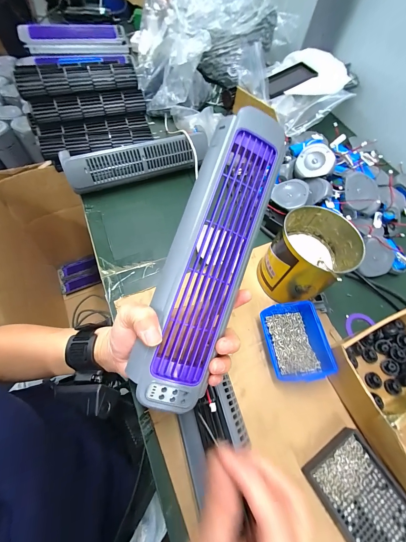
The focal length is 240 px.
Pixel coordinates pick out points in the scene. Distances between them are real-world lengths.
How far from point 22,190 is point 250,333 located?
0.85m

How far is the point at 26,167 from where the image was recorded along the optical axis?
75.7cm

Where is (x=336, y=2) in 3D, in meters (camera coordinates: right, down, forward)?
(0.349, -0.700, 0.615)

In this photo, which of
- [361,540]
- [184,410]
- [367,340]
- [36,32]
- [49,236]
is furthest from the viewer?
[49,236]

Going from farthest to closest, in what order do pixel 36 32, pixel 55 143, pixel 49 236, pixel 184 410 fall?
1. pixel 49 236
2. pixel 36 32
3. pixel 55 143
4. pixel 184 410

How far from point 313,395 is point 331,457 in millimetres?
73

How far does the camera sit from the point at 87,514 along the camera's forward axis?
0.780ft

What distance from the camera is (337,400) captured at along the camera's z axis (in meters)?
0.35

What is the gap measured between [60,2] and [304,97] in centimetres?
87.1

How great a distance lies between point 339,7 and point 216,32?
330 mm

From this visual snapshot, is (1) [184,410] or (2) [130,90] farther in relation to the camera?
(2) [130,90]

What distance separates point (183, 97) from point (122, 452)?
0.74 metres

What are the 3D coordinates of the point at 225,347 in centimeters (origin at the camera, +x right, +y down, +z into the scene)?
(2.1, 7.3, 22.3)

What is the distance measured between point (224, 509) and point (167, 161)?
544mm

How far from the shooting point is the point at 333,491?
29.0 cm

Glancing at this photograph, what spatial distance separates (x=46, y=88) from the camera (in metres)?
0.44

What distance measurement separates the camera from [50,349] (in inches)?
10.63

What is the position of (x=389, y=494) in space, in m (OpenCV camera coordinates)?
(0.232, 0.277, 0.293)

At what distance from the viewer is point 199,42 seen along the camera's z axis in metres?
0.54

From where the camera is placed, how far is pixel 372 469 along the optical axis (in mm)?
303

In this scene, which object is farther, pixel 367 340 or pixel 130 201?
pixel 130 201

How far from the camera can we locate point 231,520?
139 mm

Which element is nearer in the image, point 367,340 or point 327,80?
point 367,340
